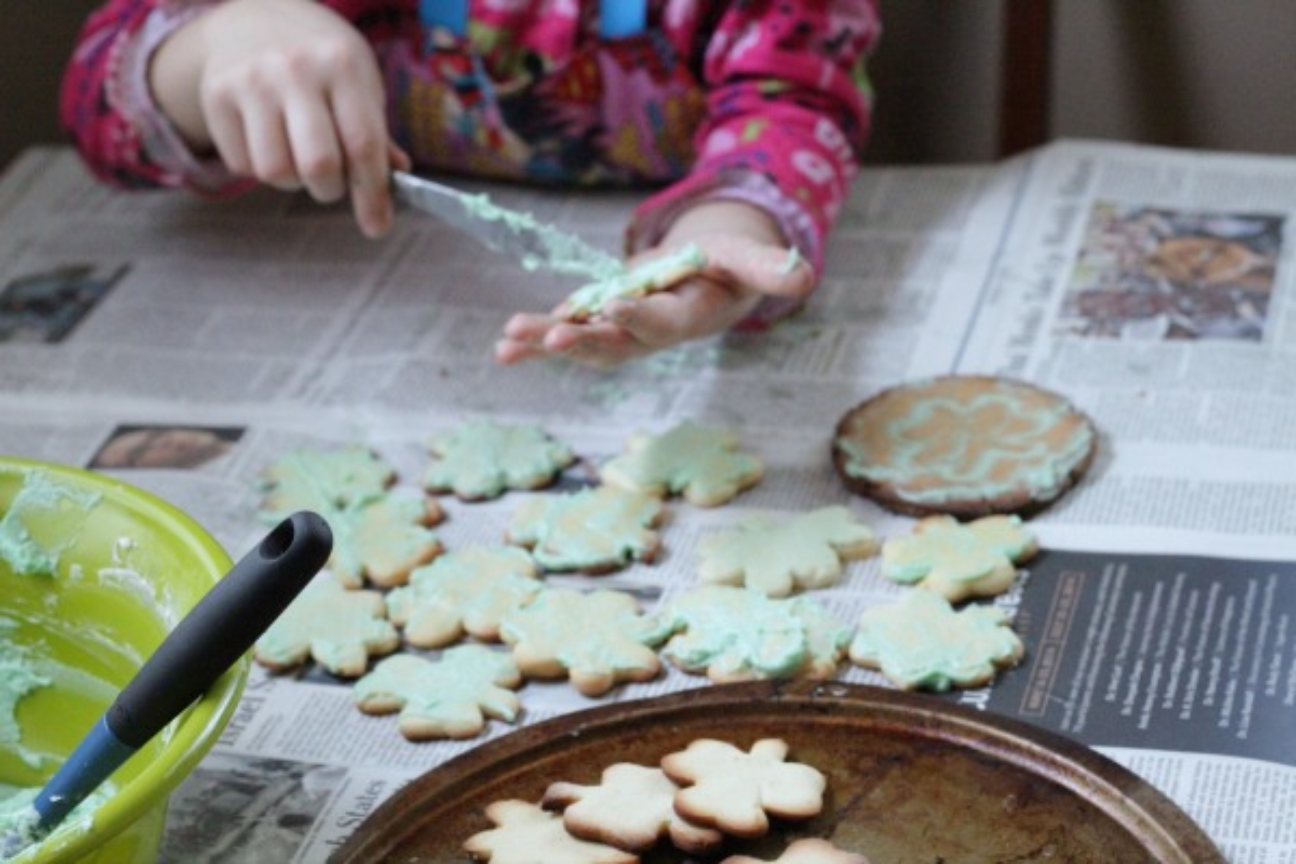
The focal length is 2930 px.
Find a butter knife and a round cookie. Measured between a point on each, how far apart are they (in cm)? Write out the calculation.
Butter knife: at (506, 230), depth ≈ 122.6 cm
Round cookie: at (964, 448), depth ≈ 117.9 cm
Difference in the image plane ≈ 20.7 cm
Depth difference = 122.6 − 117.9 = 4.7 cm
Total distance = √(difference in the image plane² + depth difference²) = √(20.7² + 4.7²) = 21.2 cm
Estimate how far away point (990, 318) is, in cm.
128.2
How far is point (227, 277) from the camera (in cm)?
140.3
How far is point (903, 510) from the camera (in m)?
1.153
